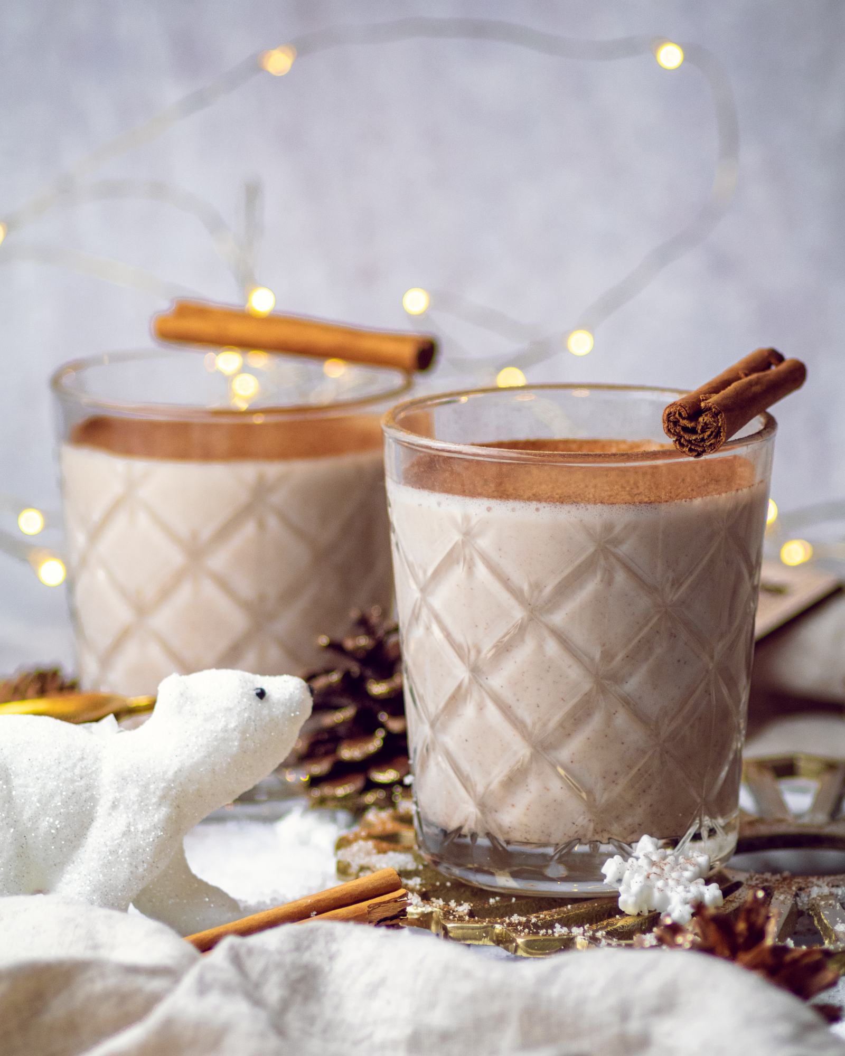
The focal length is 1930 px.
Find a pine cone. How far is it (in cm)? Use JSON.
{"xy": [356, 720], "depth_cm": 47.7}
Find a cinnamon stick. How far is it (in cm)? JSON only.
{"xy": [292, 335], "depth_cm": 50.9}
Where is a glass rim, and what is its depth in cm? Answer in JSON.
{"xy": [555, 455], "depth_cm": 37.3}
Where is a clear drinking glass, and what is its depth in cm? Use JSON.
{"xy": [570, 626], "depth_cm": 38.4}
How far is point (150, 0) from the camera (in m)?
0.667
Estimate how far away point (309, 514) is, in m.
0.483
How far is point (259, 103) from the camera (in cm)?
68.2
